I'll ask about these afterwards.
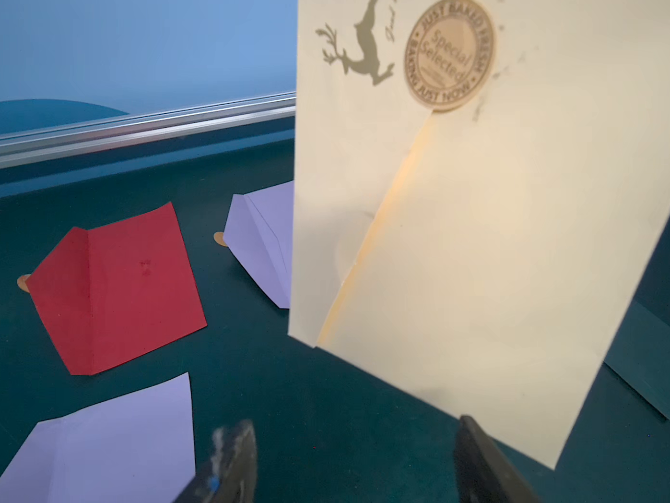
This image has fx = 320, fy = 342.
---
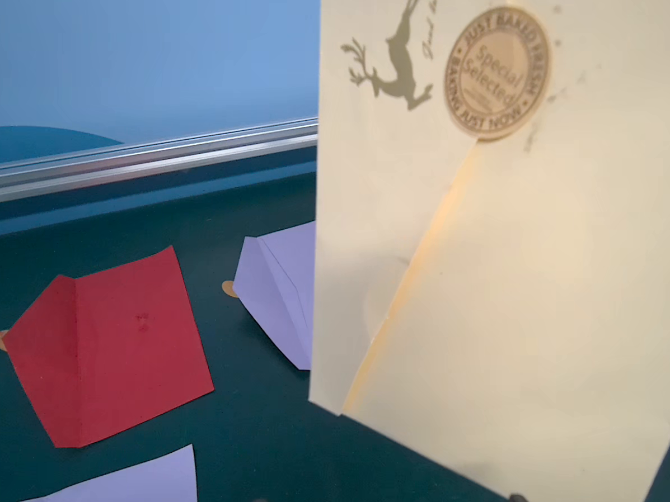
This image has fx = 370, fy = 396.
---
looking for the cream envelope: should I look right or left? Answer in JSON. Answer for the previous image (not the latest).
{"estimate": "right"}
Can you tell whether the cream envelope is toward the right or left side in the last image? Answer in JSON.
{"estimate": "right"}
